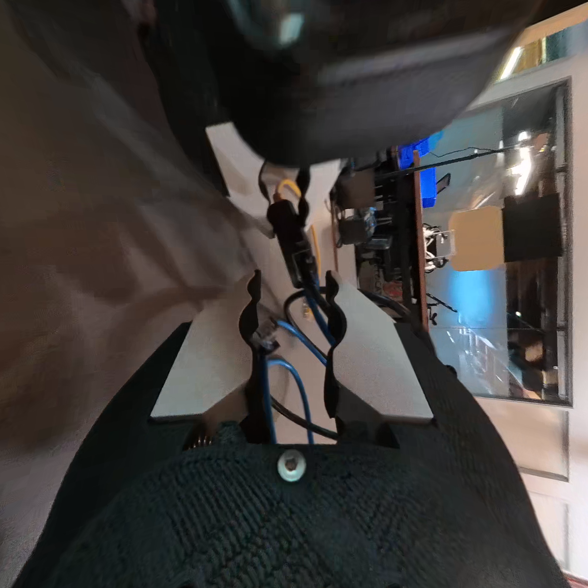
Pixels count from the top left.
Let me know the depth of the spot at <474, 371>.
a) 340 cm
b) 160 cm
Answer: a)
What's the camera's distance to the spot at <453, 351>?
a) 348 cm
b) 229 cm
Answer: a)
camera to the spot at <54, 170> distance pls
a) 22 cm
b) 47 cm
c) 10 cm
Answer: c)
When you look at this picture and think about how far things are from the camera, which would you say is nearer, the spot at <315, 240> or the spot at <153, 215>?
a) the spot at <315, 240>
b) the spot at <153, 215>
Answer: b)
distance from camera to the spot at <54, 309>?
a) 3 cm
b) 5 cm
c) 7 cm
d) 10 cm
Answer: d)
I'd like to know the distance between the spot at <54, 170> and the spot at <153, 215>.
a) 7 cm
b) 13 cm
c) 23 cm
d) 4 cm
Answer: d)
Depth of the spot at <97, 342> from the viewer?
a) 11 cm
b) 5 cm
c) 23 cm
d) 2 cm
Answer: a)
